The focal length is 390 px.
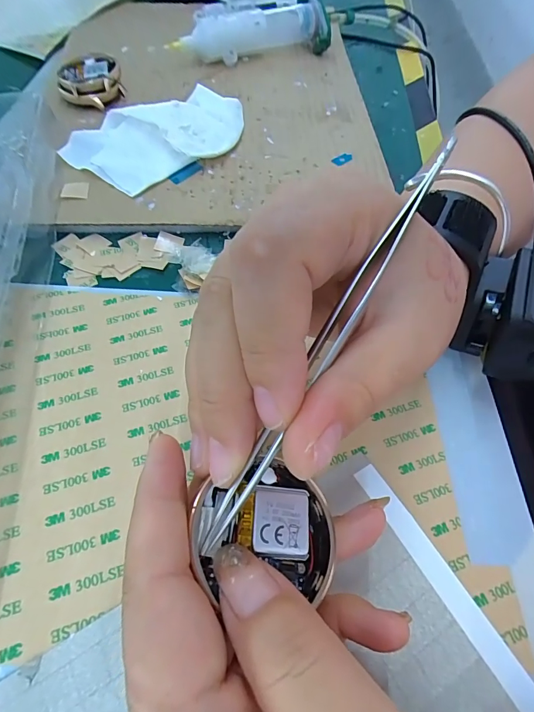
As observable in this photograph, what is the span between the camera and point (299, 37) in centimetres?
35.3

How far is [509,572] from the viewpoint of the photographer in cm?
15.0

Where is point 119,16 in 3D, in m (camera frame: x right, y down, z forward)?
(-0.142, -0.329, 0.376)

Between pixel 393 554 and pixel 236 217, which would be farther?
pixel 236 217

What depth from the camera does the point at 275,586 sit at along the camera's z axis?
0.303 ft

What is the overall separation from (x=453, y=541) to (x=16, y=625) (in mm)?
164

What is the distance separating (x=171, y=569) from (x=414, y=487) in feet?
0.377

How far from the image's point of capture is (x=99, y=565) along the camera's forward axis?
14.7cm

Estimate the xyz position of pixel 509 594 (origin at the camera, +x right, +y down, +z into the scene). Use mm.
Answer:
(91, 90, 147)

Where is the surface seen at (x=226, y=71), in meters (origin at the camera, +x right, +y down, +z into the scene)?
(-0.034, -0.240, 0.329)

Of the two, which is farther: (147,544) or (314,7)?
(314,7)

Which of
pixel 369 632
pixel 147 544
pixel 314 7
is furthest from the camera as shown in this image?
pixel 314 7

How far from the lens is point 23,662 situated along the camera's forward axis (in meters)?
0.129

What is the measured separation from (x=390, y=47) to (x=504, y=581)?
0.461 m

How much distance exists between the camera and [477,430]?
0.592ft

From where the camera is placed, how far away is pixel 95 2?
1.387 ft

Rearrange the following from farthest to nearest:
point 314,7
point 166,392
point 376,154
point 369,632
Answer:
point 314,7 → point 376,154 → point 166,392 → point 369,632

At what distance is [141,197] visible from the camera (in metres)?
0.242

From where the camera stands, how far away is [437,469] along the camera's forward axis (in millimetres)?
171

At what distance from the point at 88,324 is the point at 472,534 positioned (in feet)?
0.664

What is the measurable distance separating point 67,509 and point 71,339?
0.274ft

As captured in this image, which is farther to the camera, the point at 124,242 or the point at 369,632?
the point at 124,242

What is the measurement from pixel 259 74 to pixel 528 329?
0.308 m
